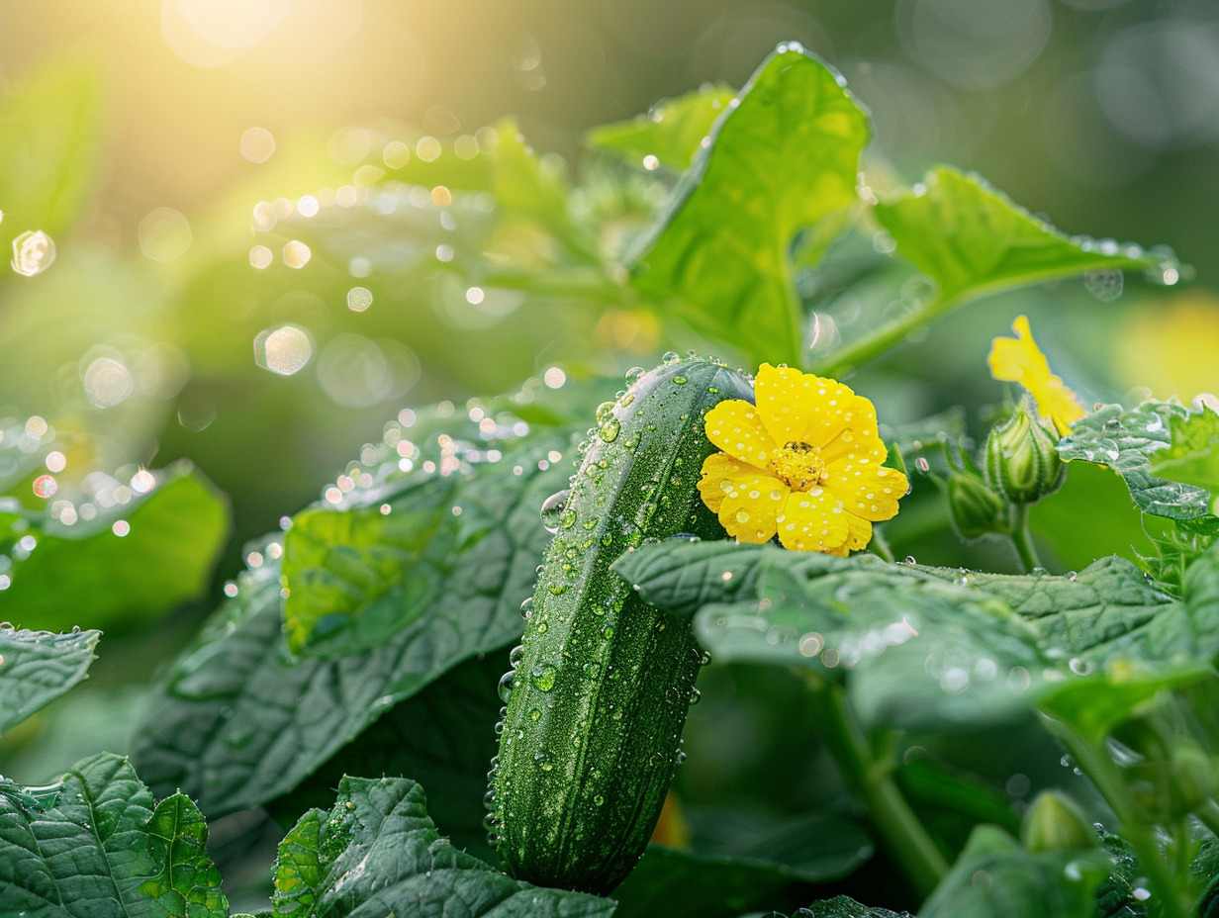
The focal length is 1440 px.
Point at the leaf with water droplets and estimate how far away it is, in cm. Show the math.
Pixel: (360, 678)
Edge pixels: (151, 784), (565, 481)
Apparent size = √((565 - 151)² + (784 - 481)²) = 513 px
True size ≈ 11.8 cm
Depth = focal length × true size / apparent size = 1440 × 11.8 / 513 = 33.1 cm
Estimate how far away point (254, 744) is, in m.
0.329
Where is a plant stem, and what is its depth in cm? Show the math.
Pixel: (877, 787)
Edge pixels: (810, 673), (933, 890)
Apparent size = √((933 - 810)² + (890 - 673)²) = 249 px
True size ≈ 5.8 cm
Depth = focal length × true size / apparent size = 1440 × 5.8 / 249 = 33.5 cm
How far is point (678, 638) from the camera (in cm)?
28.0
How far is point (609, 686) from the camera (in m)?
0.274
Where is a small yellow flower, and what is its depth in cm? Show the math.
Pixel: (798, 466)
Edge pixels: (705, 422), (896, 507)
Apparent size = √((896 - 705)² + (507 - 422)²) = 209 px
True size ≈ 4.1 cm
Depth = focal length × true size / apparent size = 1440 × 4.1 / 209 = 28.2 cm
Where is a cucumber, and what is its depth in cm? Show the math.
Pixel: (608, 643)
Edge pixels: (552, 884), (673, 357)
Apparent size = √((673 - 552)² + (884 - 357)²) = 541 px
True size ≈ 10.4 cm
Depth = focal length × true size / apparent size = 1440 × 10.4 / 541 = 27.7 cm
